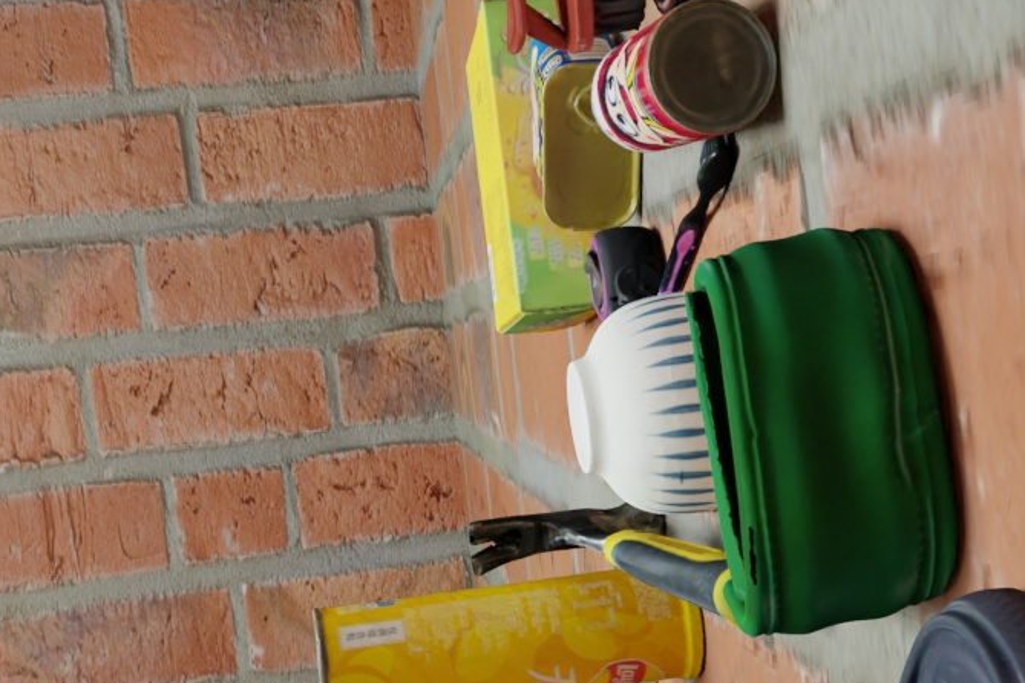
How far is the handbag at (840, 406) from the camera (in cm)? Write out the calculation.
Opposite edges: (806, 231), (855, 622)
Real size ≈ 13.5 cm
Size in the image = √((855 − 806)² + (622 − 231)²) = 394 px
Focal length ≈ 1410 px
Distance = focal length × real size ÷ size in the image = 1410 × 13.5 ÷ 394 = 48.3 cm
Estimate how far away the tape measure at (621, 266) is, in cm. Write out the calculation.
Opposite edges: (604, 229), (604, 319)
Real size ≈ 5.1 cm
Size in the image = 319 − 229 = 90 px
Distance = focal length × real size ÷ size in the image = 1410 × 5.1 ÷ 90 = 79.9 cm
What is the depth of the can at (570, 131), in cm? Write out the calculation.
Opposite edges: (596, 39), (603, 229)
Real size ≈ 11.3 cm
Size in the image = √((603 − 596)² + (229 − 39)²) = 190 px
Distance = focal length × real size ÷ size in the image = 1410 × 11.3 ÷ 190 = 83.9 cm
